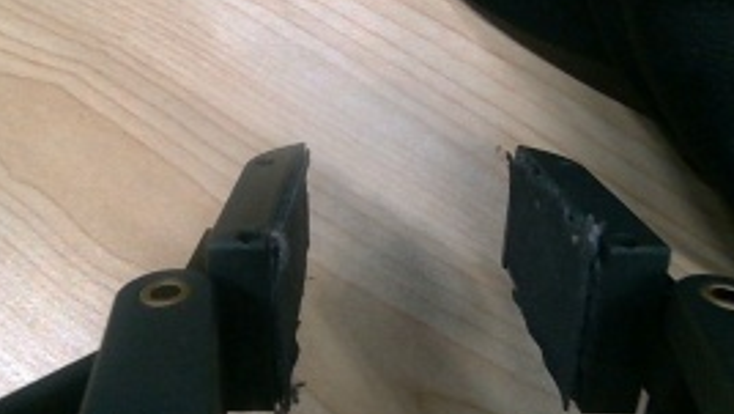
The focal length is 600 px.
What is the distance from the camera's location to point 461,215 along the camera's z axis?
0.421ft

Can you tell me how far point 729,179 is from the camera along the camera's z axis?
11.2cm

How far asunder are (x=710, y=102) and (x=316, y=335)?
0.280 feet

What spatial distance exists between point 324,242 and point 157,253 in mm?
35

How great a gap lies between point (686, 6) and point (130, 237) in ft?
0.387

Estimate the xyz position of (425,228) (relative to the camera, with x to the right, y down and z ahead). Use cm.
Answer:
(1.2, 0.5, 12.7)

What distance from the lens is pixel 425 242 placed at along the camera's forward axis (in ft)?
0.413

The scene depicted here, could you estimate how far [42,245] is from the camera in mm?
125

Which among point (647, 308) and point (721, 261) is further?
point (721, 261)

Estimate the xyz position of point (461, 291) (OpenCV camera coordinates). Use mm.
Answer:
(19, 17, 123)

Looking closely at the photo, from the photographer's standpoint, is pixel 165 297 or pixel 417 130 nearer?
pixel 165 297

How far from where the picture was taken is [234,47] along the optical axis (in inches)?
5.60

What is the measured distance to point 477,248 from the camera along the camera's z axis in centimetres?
12.6

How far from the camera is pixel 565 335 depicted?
0.080m

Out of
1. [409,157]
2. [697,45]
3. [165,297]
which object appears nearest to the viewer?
[165,297]

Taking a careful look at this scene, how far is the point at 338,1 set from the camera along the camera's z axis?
147 mm

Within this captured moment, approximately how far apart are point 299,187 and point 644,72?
0.245 feet

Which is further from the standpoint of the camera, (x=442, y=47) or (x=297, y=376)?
(x=442, y=47)

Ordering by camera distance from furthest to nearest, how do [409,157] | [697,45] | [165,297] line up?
[409,157], [697,45], [165,297]

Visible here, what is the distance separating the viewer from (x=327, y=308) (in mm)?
121

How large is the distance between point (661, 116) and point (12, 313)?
14.5 centimetres

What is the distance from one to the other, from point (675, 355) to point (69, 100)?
0.132 meters

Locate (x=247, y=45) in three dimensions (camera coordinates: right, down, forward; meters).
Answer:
(-0.029, -0.039, 0.142)
